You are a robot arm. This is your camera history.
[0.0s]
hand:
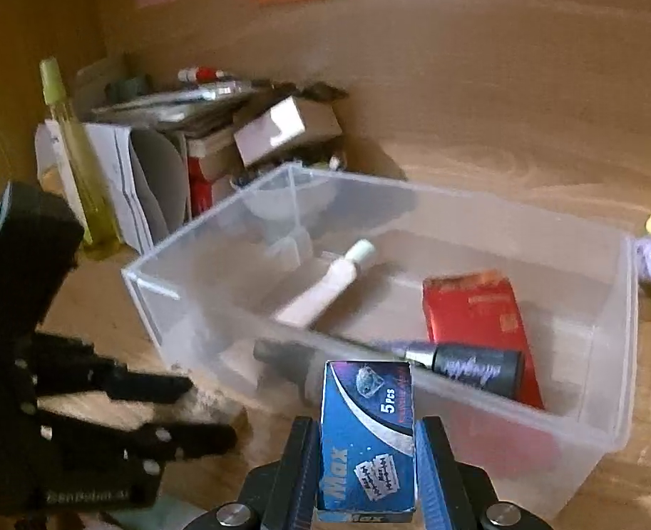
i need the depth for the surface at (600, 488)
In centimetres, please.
16.3

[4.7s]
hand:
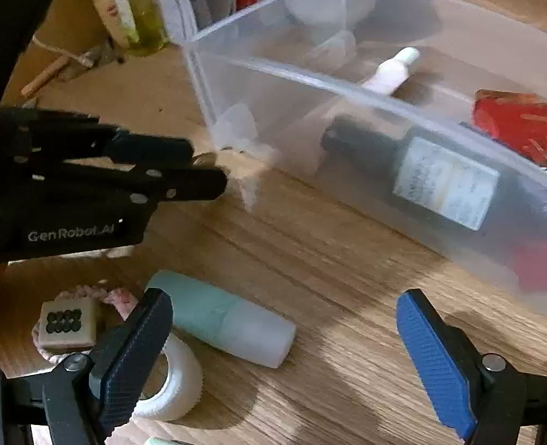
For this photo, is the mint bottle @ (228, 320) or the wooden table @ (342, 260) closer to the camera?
mint bottle

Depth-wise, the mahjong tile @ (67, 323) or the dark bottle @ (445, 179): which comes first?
dark bottle

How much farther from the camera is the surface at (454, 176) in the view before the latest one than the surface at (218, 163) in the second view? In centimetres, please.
18.1

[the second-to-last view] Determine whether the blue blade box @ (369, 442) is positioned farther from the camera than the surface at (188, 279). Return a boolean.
False

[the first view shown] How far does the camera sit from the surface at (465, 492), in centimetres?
7.8

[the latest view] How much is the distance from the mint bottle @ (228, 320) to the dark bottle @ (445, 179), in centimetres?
10.2

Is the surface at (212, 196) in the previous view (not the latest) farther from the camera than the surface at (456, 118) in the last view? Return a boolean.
True

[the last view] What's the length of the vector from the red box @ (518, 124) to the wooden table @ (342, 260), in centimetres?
13.7

